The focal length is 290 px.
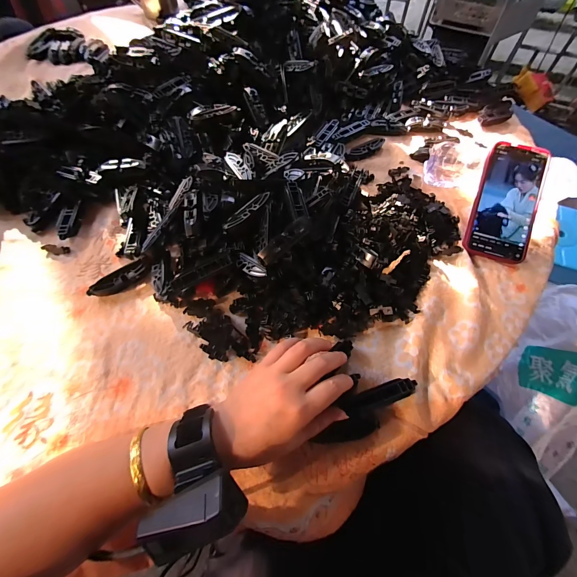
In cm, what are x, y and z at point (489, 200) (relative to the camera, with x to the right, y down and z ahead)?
(27.3, -12.0, 38.7)

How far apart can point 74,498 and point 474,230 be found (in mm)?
496

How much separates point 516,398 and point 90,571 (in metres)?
0.97

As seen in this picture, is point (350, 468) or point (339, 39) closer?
point (350, 468)

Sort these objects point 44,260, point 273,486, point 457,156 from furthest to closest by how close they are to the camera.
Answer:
1. point 457,156
2. point 44,260
3. point 273,486

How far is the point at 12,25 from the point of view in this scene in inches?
31.29

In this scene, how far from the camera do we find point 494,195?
387 millimetres

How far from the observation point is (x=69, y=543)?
214 mm

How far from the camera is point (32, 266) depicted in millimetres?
377

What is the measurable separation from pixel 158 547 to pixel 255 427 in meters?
0.09

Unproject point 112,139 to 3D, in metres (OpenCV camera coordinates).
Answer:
(-0.269, -0.229, 0.448)

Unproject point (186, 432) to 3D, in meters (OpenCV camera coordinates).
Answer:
(-0.081, 0.114, 0.237)

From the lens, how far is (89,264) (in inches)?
15.09

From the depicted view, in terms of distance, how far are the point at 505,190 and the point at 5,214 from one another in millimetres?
688

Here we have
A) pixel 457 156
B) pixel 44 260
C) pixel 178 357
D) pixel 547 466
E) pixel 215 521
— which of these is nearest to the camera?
pixel 215 521

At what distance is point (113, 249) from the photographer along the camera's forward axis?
0.39 m

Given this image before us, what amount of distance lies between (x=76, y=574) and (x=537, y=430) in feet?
3.09

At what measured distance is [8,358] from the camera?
319 millimetres

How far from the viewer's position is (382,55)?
53.9 cm

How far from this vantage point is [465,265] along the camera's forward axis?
14.84 inches

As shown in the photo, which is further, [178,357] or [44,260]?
[44,260]

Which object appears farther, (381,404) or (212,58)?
(212,58)

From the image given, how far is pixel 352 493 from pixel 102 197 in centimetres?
50.2
